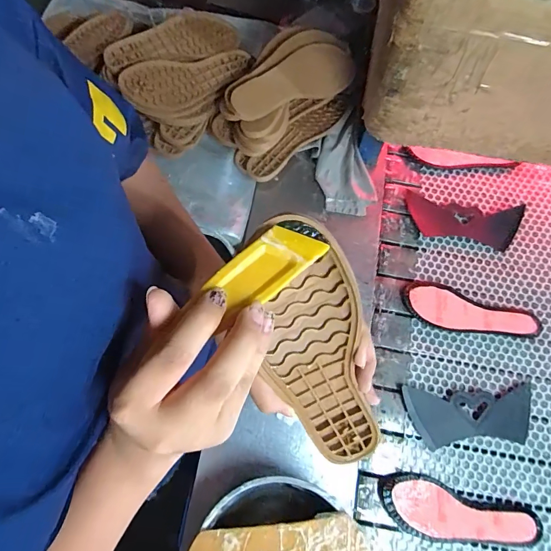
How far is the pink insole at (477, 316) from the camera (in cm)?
66.8
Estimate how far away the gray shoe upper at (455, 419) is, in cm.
62.0
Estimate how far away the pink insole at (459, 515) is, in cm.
57.5
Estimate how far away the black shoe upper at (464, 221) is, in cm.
73.2
